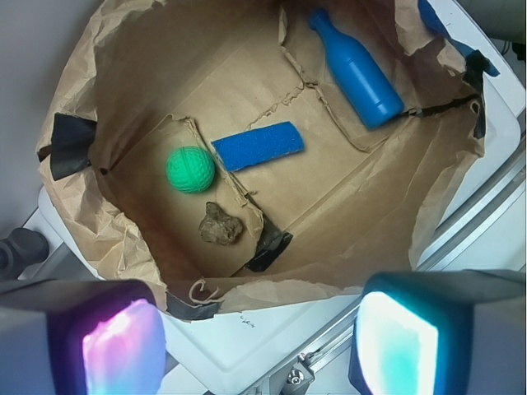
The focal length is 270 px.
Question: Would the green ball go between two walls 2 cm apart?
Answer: No

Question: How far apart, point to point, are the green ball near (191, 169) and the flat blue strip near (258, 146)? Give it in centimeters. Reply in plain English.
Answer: Somewhere around 5.7 cm.

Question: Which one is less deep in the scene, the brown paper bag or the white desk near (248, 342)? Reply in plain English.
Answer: Looks like the brown paper bag.

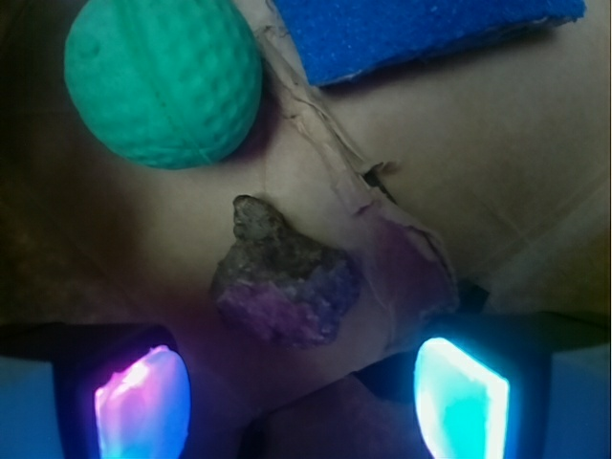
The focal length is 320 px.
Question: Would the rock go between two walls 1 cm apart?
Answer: No

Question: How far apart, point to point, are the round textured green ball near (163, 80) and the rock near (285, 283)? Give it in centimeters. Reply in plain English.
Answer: Somewhere around 4.5 cm.

